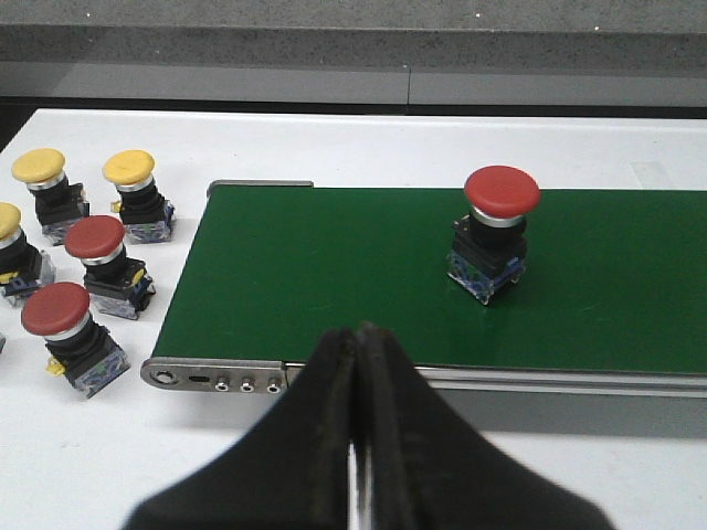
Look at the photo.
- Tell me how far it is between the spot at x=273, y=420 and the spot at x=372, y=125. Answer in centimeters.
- Around 52.0 centimeters
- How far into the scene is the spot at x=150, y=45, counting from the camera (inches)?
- Around 21.4 inches
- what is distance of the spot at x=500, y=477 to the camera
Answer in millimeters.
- Around 63 millimeters
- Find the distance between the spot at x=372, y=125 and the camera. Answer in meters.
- Around 0.574 meters
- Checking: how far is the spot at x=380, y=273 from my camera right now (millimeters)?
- Around 342 millimeters
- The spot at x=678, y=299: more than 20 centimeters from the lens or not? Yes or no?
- Yes
